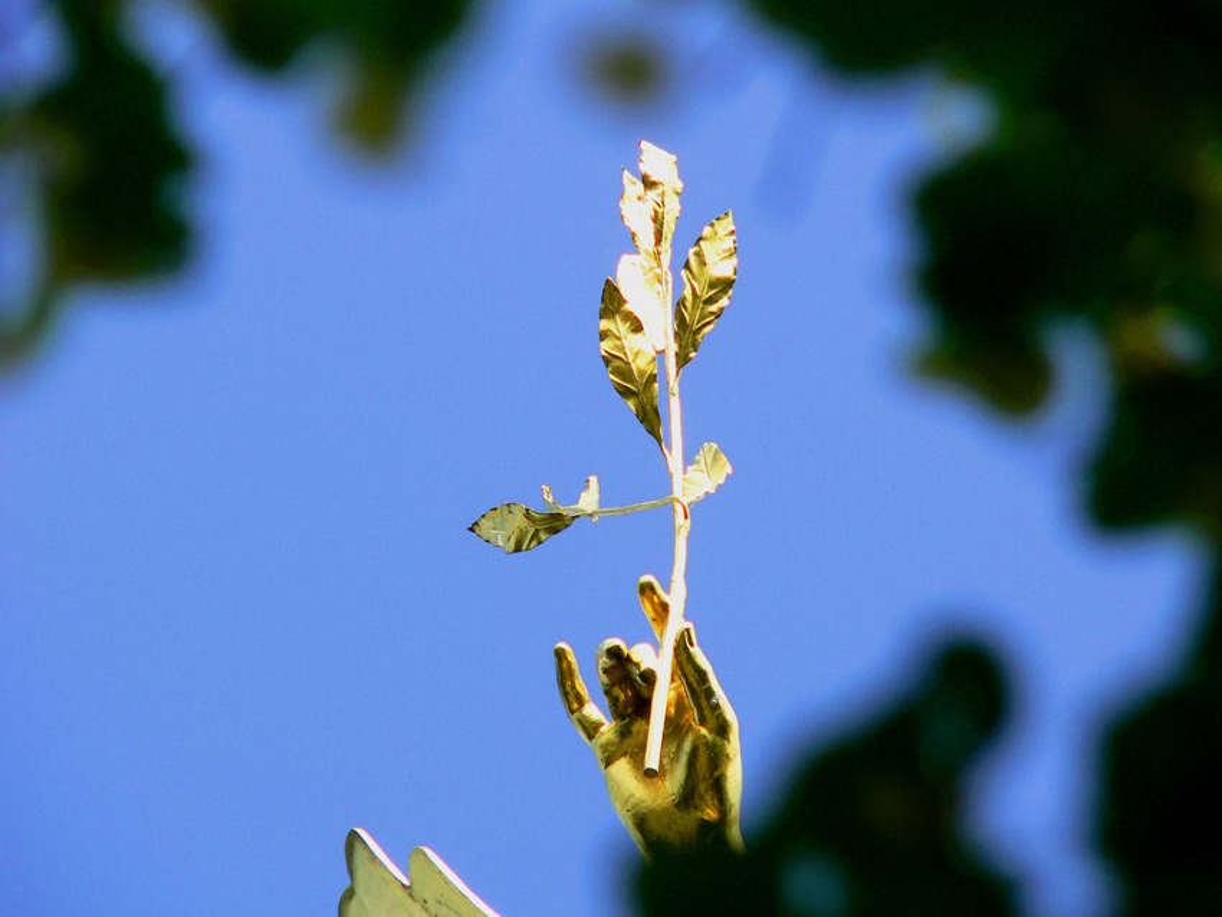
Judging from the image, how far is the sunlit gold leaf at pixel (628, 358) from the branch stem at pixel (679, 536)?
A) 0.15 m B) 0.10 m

A)

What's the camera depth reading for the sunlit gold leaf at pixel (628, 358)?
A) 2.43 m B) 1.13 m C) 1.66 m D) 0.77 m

C)

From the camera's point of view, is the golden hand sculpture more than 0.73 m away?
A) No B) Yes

B)

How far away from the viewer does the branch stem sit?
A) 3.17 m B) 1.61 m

B)

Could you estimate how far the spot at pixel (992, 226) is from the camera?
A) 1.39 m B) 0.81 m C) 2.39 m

B)

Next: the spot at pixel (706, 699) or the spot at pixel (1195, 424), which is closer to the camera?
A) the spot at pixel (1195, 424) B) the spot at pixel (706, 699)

A)

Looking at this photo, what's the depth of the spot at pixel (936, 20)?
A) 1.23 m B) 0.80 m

B)

